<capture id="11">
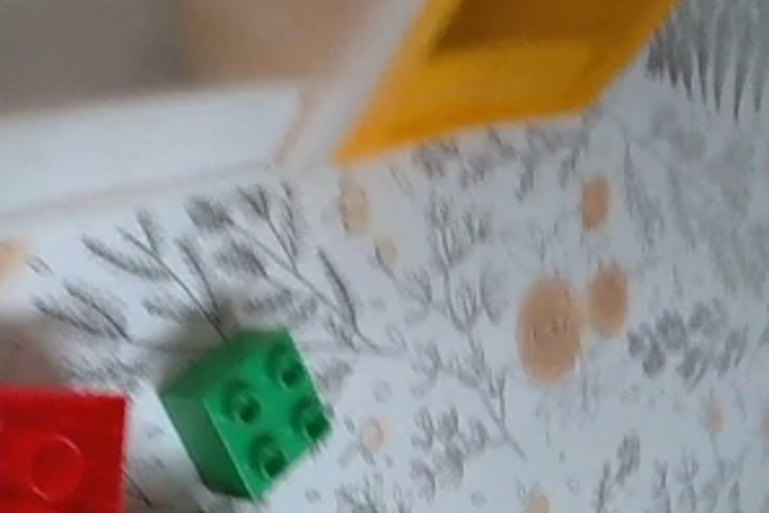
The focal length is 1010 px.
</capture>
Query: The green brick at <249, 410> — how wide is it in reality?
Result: 3.7 cm
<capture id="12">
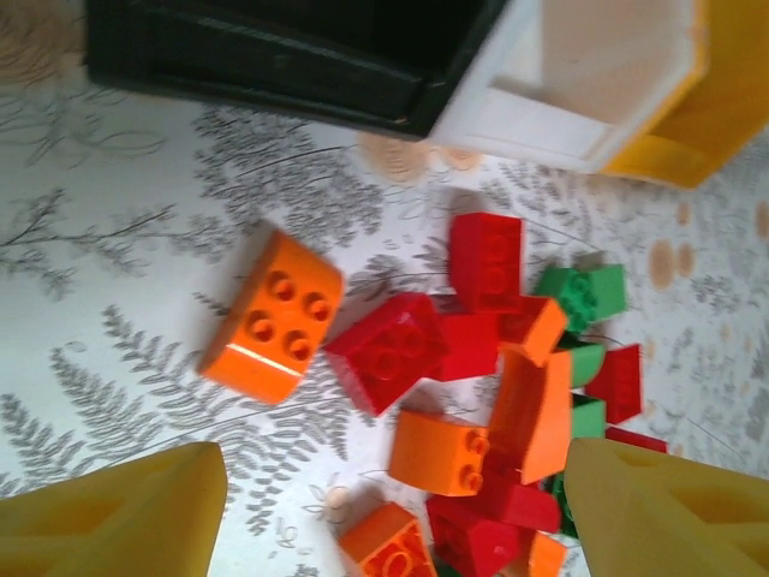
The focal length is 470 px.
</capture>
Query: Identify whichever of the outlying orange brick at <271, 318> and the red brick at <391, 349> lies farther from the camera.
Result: the red brick
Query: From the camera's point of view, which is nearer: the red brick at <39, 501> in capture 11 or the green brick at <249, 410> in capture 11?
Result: the red brick
